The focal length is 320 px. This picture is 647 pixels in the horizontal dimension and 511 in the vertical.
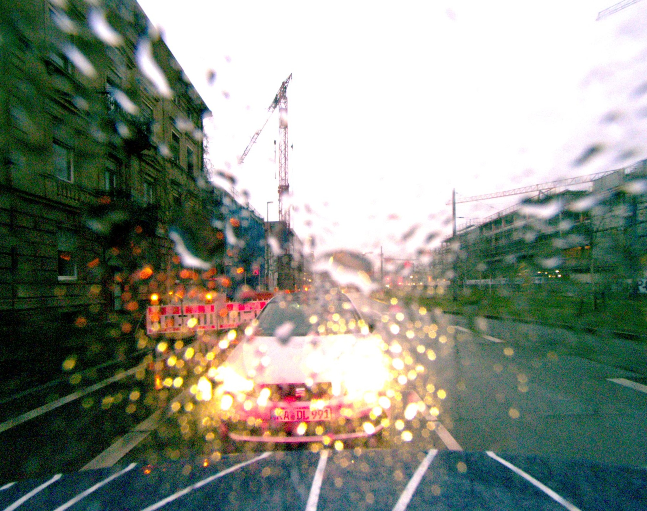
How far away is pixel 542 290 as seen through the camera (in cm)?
4155

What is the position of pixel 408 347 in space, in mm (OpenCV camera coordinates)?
(2176, 2378, 7911)

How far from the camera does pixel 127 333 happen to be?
393 inches

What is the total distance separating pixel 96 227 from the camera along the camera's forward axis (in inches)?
517

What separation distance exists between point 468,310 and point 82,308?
17458 millimetres

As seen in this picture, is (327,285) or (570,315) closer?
(570,315)

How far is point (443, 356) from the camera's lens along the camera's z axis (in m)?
6.89

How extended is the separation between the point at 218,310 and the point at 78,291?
571 cm

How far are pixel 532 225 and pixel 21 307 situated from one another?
83.4m

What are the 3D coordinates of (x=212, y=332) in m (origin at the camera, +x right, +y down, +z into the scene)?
(-3.80, 2.69, 10.83)

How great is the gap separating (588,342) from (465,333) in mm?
2996

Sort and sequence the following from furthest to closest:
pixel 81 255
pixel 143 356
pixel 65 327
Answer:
pixel 81 255, pixel 65 327, pixel 143 356

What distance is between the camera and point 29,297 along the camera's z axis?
32.9ft

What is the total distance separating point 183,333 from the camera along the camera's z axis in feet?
32.2

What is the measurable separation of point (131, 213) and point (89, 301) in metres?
4.99

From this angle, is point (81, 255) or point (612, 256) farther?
point (612, 256)

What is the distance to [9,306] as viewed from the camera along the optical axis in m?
9.42

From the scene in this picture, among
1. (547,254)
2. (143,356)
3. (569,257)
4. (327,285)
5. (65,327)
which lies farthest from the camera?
(547,254)

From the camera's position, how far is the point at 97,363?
723cm

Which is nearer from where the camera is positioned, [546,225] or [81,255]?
[81,255]

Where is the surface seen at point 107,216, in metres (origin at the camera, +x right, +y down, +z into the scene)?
(-8.51, -1.46, 12.97)

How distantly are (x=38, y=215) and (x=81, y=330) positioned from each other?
4041 mm

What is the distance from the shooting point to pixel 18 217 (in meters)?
9.97
